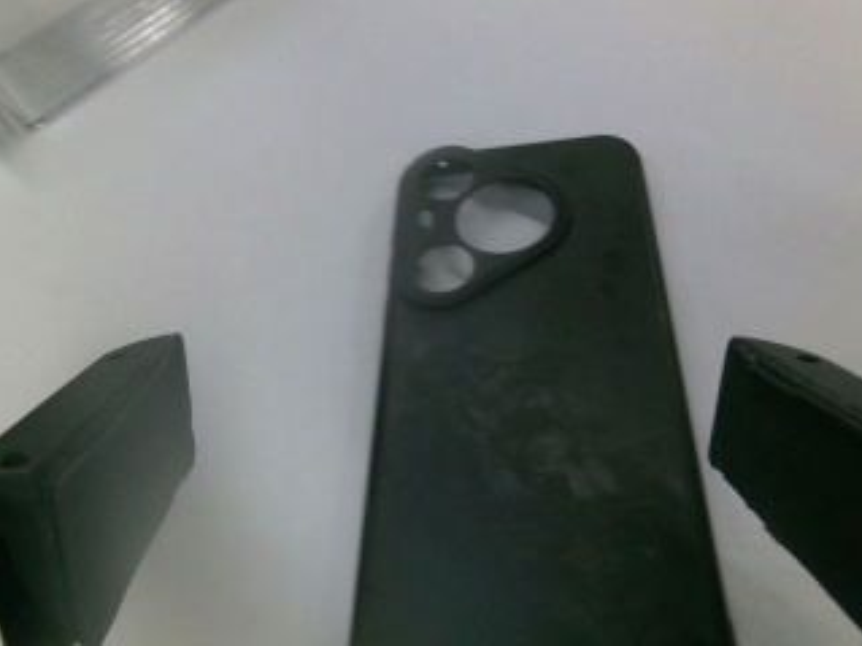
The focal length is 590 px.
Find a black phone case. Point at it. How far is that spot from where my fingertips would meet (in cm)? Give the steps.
Where the fingertips would meet: pixel (442, 355), depth: about 11.2 cm
Black phone case: pixel (539, 404), depth: about 14.9 cm
Ahead = object depth - fingertip depth = 14.9 - 11.2 = 3.7 cm
Right of the fingertips: about 2.7 cm
Down from the fingertips: about 1.5 cm
Distance = sqrt(ahead^2 + right^2 + down^2) = sqrt(3.7^2 + 2.7^2 + 1.5^2) = 4.8 cm
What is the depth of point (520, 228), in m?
0.185
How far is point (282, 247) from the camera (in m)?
0.209
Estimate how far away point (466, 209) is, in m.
0.193
